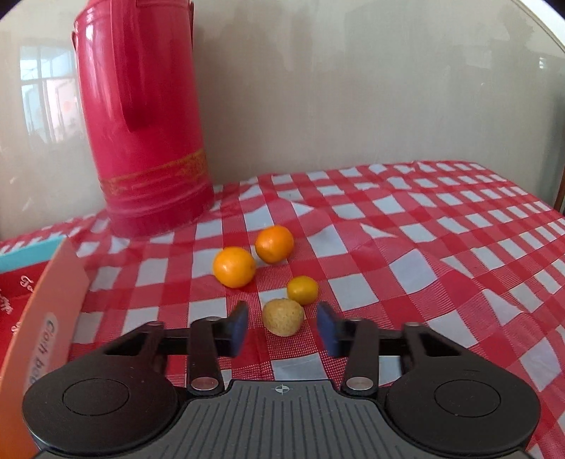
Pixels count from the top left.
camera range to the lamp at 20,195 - No lamp visible
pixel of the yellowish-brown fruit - 283,317
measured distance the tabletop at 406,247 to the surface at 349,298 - 7 cm
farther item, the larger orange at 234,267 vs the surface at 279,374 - The larger orange at 234,267
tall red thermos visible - True
